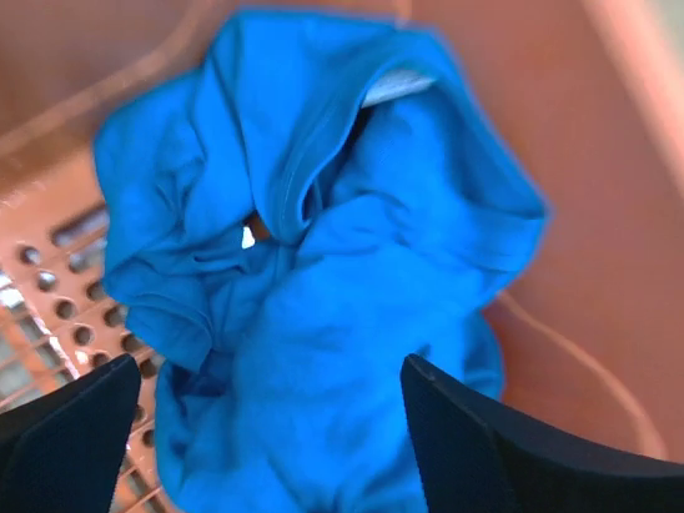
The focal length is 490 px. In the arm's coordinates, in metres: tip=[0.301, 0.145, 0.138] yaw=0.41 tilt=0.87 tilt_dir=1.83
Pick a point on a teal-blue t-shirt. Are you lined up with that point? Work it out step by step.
Teal-blue t-shirt: at (322, 313)
Going straight down, the gripper lands at: (253, 352)
Offset right in the image ≈ 0.025 m
Offset up in the image ≈ 0.015 m
Image right, in the arm's axes = (cos(yaw), sin(yaw)) = (cos(0.41), sin(0.41)) = (0.917, 0.399)
Image up, in the arm's axes = (-sin(yaw), cos(yaw)) = (-0.399, 0.917)
Move = offset right · image right + offset up · image up = 0.025 · (0.917, 0.399) + 0.015 · (-0.399, 0.917) = (0.017, 0.024) m
Goal = tip + move = (0.301, 0.145) + (0.017, 0.024) = (0.318, 0.169) m
Distance to move = √(0.017² + 0.024²) = 0.029 m
Lined up (within 0.02 m)? 0.029 ≥ 0.02, so no
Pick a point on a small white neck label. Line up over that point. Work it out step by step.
Small white neck label: at (397, 87)
Going straight down, the gripper lands at: (253, 352)
Offset right in the image ≈ 0.047 m
Offset up in the image ≈ 0.094 m
Image right, in the arm's axes = (cos(yaw), sin(yaw)) = (cos(0.41), sin(0.41)) = (0.917, 0.399)
Image up, in the arm's axes = (-sin(yaw), cos(yaw)) = (-0.399, 0.917)
Move = offset right · image right + offset up · image up = 0.047 · (0.917, 0.399) + 0.094 · (-0.399, 0.917) = (0.006, 0.105) m
Goal = tip + move = (0.301, 0.145) + (0.006, 0.105) = (0.307, 0.250) m
Distance to move = √(0.006² + 0.105²) = 0.105 m
Lined up to begin with (within 0.02 m)? 0.105 ≥ 0.02, so no
